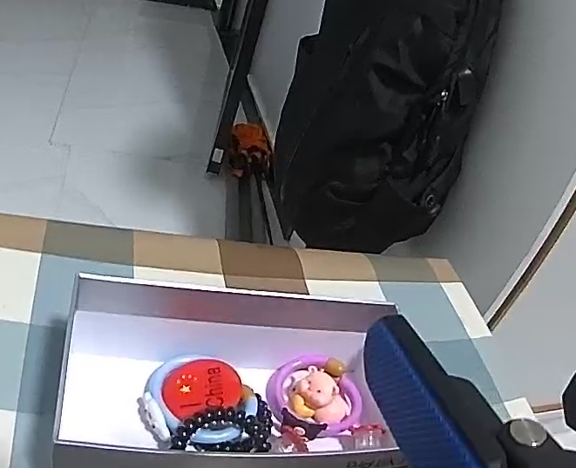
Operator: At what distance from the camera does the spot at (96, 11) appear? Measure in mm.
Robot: 2001
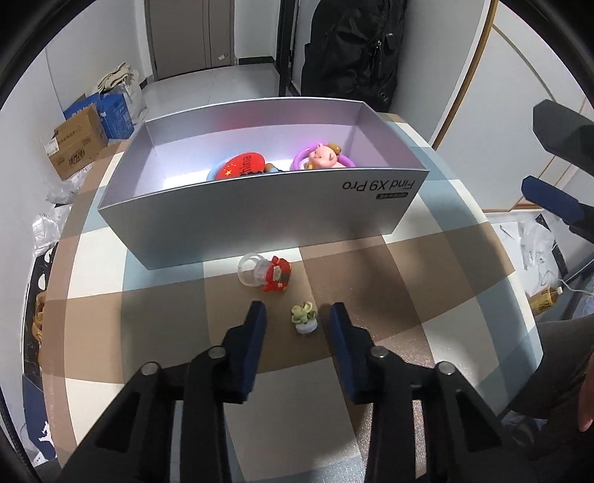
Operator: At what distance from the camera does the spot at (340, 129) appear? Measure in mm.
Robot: 180
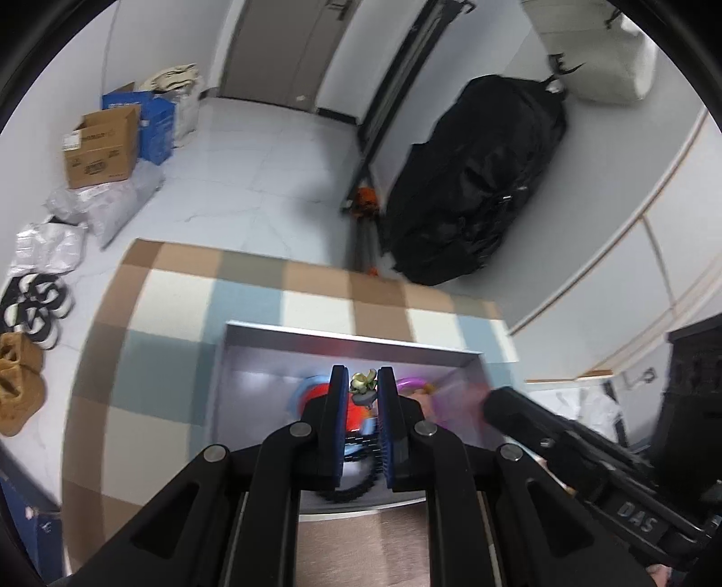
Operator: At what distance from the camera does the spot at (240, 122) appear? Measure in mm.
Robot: 1366
